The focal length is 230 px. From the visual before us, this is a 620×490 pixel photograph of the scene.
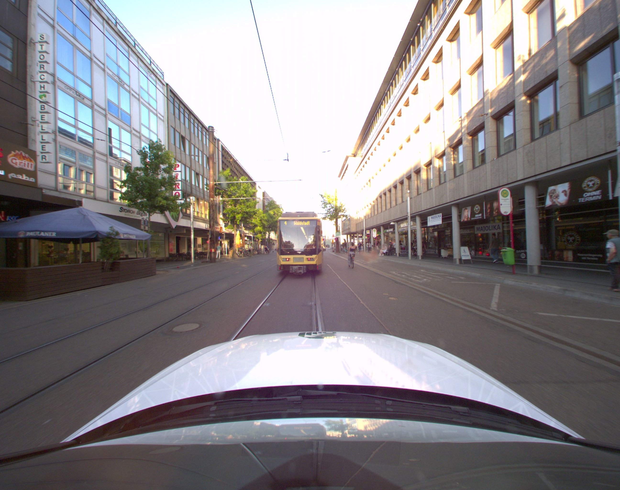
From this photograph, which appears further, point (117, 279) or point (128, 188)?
point (128, 188)

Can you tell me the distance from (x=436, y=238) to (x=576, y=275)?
1533cm

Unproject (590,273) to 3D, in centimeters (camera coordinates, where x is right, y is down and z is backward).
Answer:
(1100, 117, -925)

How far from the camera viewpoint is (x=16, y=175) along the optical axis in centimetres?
898

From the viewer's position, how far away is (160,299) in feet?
23.7

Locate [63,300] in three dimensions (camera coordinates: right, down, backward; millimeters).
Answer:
(-7767, 1749, -7192)

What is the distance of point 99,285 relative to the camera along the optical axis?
31.0 feet

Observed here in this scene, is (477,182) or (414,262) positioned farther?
(414,262)

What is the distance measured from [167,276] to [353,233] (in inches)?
1631

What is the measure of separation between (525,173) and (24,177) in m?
20.3

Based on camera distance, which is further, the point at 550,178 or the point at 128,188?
the point at 128,188

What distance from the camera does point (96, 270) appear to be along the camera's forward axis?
9444 mm

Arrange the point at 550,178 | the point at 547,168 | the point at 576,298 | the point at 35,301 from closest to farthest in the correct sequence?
the point at 576,298
the point at 35,301
the point at 547,168
the point at 550,178

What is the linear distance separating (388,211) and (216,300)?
23.4 m

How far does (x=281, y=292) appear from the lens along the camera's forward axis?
7.56 meters

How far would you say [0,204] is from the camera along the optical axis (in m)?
10.4

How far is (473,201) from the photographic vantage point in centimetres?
1423

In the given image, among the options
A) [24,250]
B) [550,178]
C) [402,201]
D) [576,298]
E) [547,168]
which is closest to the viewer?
[576,298]

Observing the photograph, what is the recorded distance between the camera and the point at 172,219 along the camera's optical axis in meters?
18.6

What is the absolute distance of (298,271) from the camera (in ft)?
34.3

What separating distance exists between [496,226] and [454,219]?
333 cm

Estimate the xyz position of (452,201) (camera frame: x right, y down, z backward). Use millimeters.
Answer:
(8770, -2636, -14734)

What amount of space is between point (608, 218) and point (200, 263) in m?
29.5
